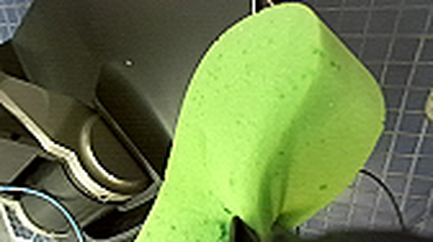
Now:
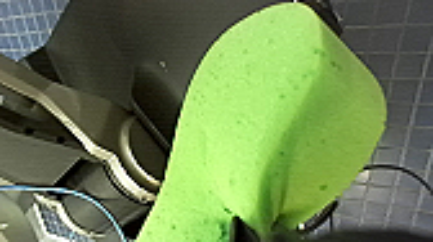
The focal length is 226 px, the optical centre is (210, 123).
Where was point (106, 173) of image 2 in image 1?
[65, 172]
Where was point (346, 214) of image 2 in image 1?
hidden
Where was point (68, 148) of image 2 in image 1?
[23, 145]
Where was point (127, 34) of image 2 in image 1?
[94, 31]
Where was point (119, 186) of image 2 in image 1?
[79, 186]
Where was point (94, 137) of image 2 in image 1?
[51, 134]
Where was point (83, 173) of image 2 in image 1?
[42, 172]
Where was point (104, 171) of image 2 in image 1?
[63, 169]
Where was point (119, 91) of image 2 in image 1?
[86, 88]
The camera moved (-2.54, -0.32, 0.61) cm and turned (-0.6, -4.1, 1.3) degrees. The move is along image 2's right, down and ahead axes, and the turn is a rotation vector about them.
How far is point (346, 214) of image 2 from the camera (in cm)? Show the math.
In image 1: hidden, so can't triangulate
Estimated depth ≈ 57.2 cm
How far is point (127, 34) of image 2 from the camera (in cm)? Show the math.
In image 1: (94, 31)
Lens distortion: small
With the camera's turn undone = (94, 31) rotated by (0.6, 4.1, -1.3) degrees = (111, 34)
Disparity in x = 111 − 127 = -16 px
Pixels from centre = 111 − 210 = -99 px
Depth = (focal length × move right − pixels from centre × move ahead) / disparity = (226 × (-2.54) − (-99) × 0.61) / (-16) = (-574.04 − (-60.39)) / (-16) = -513.65 / (-16) = 32.1 cm
